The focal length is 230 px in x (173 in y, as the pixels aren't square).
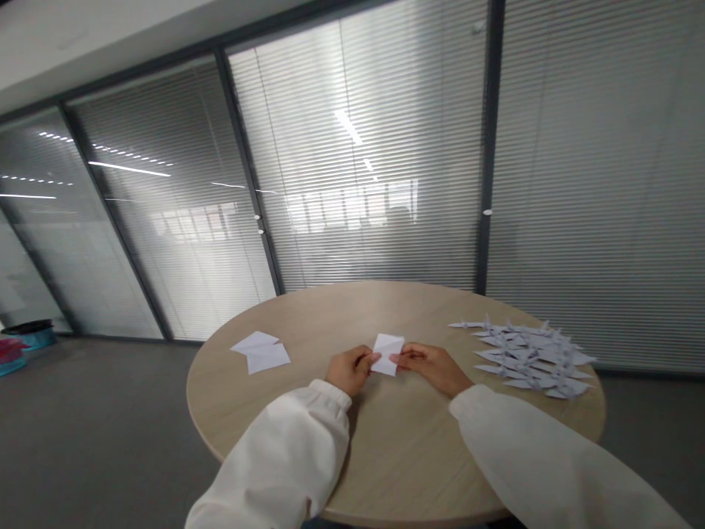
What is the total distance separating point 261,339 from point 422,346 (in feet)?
1.302

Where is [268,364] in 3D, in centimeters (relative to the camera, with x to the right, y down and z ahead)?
(-18.0, 28.7, 48.7)

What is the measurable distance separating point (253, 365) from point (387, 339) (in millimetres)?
308

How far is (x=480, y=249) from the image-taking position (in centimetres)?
117.2

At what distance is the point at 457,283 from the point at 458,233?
397mm

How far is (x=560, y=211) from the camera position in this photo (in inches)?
43.65

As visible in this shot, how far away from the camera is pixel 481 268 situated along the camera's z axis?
3.997 ft

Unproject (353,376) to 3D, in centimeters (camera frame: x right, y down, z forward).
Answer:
(0.0, 22.2, 35.1)

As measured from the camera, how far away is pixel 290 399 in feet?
1.013

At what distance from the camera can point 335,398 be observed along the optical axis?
322mm

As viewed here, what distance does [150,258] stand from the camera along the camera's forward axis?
1.556 metres

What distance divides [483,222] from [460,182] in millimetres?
257

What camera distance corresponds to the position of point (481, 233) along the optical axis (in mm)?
1141

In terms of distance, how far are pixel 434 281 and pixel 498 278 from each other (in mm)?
299

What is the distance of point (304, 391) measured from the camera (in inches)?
12.70

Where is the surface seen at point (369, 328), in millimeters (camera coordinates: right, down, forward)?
(44, 225, 625)

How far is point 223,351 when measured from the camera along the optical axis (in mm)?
528

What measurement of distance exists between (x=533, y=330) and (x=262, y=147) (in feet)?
4.716
